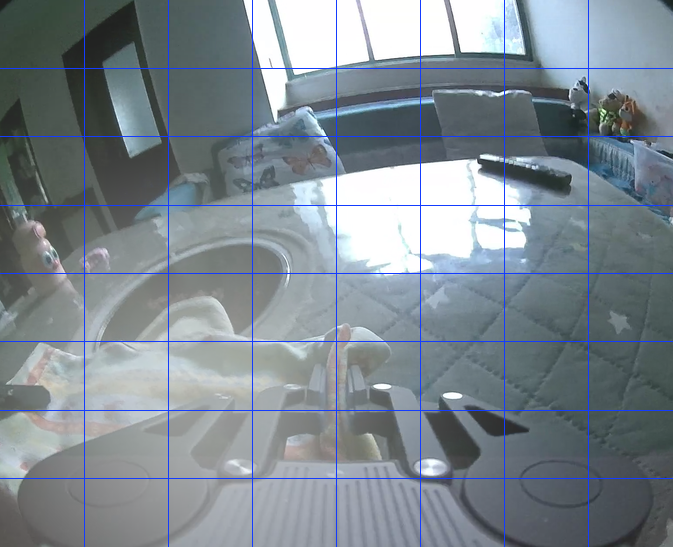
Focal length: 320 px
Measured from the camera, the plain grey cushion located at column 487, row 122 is 1.50 m away.
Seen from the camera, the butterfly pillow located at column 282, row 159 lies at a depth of 1.61 m.
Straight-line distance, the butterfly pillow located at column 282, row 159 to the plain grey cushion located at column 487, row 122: 1.14 m.
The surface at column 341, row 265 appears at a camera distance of 0.30 m.
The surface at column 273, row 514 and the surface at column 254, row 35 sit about 2.29 m from each other.
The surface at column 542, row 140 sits 1.45 m from the camera.
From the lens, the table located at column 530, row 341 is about 0.18 m away.
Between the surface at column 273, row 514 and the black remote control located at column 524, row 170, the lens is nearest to the surface at column 273, row 514.
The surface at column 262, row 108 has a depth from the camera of 1.85 m.
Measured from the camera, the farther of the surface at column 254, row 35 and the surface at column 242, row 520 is the surface at column 254, row 35.
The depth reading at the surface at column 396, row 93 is 1.98 m.
